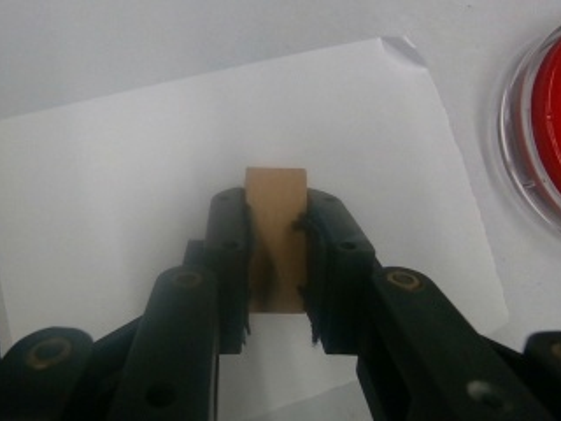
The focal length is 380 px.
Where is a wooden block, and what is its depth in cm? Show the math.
Position in the image: (274, 185)
Edge pixels: (276, 169), (276, 311)
Apparent size = 311 - 169 = 142 px
True size ≈ 3.4 cm
Depth = focal length * true size / apparent size = 380 * 3.4 / 142 = 9.1 cm
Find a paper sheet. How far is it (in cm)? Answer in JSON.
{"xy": [106, 169], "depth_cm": 11.5}
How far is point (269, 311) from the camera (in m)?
0.09
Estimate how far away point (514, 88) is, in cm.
12.4
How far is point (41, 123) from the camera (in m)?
0.12
